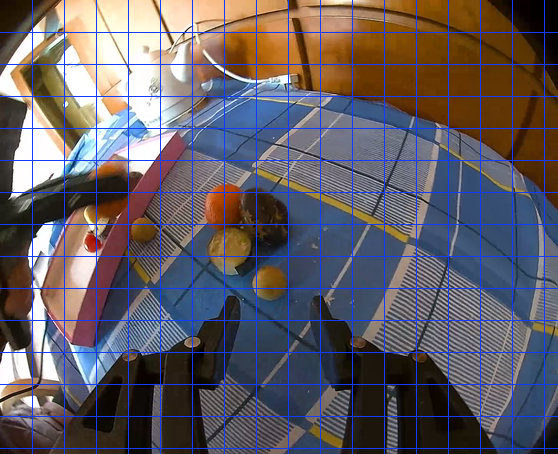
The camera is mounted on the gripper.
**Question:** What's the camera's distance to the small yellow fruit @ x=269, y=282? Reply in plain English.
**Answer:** Its depth is about 0.139 m.

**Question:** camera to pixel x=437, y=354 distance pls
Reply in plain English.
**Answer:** 0.103 m from the camera.

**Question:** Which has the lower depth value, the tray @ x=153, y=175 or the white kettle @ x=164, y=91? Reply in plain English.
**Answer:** The tray sits closer.

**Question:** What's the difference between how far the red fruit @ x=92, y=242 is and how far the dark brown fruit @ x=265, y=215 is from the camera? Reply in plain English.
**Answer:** Around 0.054 m, I think.

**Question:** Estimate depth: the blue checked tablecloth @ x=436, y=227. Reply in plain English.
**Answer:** 0.147 m or so.

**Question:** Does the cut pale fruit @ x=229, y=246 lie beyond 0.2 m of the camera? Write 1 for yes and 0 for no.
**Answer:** 0

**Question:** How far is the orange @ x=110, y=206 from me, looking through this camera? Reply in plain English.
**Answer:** It's 0.108 m away.

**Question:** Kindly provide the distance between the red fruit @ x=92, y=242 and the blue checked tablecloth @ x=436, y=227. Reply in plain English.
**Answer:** Roughly 0.373 m in a straight line.

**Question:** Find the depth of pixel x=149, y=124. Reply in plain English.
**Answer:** It's 0.330 m away.

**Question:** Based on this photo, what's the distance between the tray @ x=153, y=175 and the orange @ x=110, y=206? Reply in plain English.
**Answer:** That's roughly 0.139 m.

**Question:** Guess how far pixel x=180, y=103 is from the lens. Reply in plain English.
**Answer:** 0.310 m.

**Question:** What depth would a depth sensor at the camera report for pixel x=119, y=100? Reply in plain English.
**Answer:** About 0.750 m from the camera.

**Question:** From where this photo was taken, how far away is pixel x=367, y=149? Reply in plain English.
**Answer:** Maybe 0.204 m.

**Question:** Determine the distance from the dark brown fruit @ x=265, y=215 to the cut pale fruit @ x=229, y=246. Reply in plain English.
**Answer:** It's about 0.035 m.

